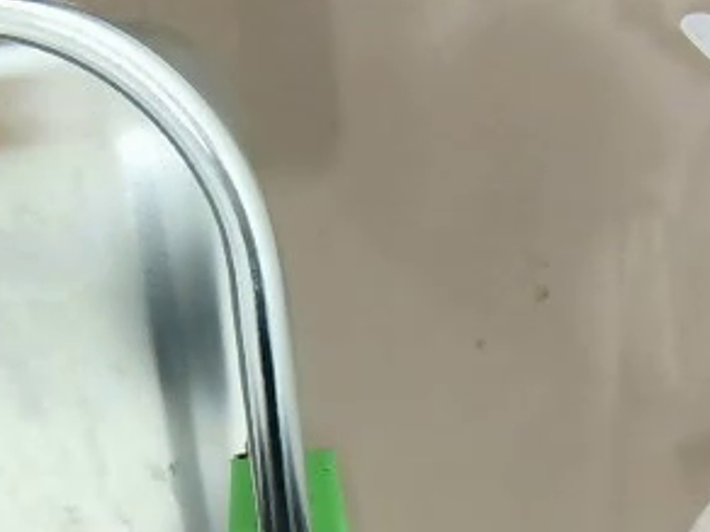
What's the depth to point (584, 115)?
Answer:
I'd estimate 0.268 m.
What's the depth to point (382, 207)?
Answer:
I'd estimate 0.276 m.
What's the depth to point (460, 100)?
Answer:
I'd estimate 0.268 m.
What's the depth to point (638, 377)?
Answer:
I'd estimate 0.289 m.
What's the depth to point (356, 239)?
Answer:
I'd estimate 0.279 m.
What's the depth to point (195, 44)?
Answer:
I'd estimate 0.264 m.
